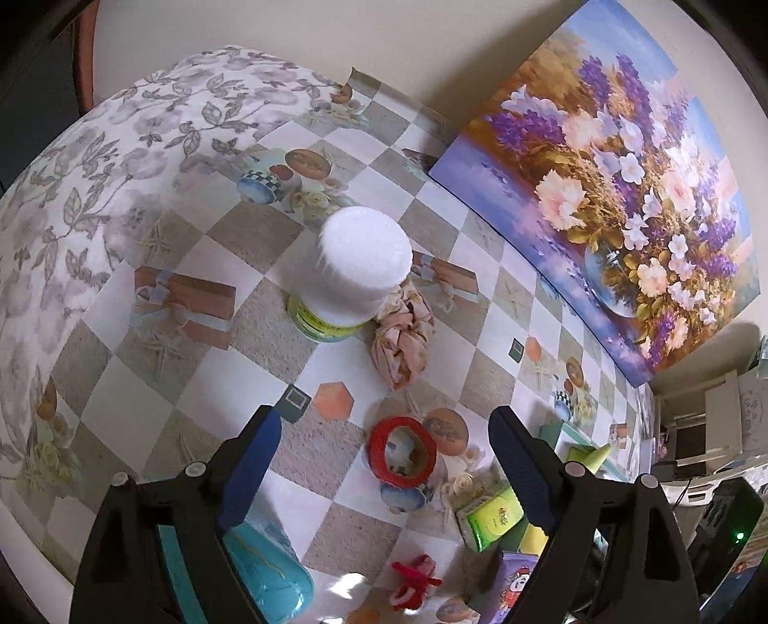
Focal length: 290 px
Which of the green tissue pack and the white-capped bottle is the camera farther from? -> the green tissue pack
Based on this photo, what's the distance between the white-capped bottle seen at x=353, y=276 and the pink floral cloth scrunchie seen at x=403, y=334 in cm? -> 10.1 centimeters or so.
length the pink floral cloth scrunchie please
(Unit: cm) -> around 8.6 centimeters
